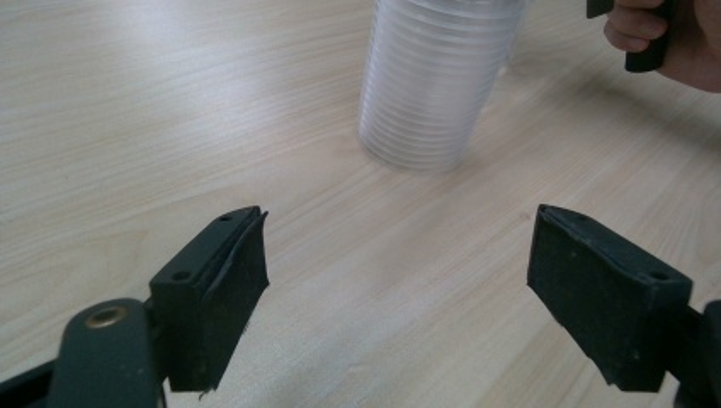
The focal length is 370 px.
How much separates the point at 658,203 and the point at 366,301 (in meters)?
0.204

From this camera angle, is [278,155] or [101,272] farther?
[278,155]

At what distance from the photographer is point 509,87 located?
30.1 cm

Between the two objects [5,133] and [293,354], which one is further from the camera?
[5,133]

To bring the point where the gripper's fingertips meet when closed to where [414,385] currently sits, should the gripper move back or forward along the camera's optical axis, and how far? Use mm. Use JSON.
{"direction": "forward", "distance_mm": 31}

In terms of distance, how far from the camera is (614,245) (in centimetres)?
7.6

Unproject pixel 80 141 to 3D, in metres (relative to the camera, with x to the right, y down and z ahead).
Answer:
(-0.155, -0.035, 0.203)

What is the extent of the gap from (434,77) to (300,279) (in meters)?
0.114

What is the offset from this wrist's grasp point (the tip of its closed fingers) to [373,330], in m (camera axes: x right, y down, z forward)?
(-0.004, 0.046, 0.043)

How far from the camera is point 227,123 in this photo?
0.749 feet

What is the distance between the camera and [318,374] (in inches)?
5.61

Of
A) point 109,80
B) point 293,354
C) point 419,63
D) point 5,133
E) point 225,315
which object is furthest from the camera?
point 109,80

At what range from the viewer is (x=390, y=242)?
0.187 m

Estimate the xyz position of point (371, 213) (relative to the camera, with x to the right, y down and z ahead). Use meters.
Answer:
(0.006, 0.005, 0.197)

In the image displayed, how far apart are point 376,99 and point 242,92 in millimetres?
105

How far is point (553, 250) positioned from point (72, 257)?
18.7 cm

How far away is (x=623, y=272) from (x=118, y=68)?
11.82 inches

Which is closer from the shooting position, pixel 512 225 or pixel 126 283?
pixel 126 283

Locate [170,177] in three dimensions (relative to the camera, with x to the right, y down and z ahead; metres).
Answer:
(-0.101, -0.014, 0.195)

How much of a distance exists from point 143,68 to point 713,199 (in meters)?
0.394

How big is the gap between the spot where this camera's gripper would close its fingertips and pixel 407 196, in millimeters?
97

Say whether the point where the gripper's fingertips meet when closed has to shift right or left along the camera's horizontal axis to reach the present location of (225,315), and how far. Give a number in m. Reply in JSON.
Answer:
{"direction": "left", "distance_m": 0.037}

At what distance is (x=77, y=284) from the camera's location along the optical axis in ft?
0.501

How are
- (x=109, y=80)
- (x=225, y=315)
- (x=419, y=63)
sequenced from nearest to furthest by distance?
(x=225, y=315), (x=419, y=63), (x=109, y=80)

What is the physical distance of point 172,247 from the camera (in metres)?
0.169

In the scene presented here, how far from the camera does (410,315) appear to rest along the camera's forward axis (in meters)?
0.163

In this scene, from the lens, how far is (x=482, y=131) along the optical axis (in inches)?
10.13
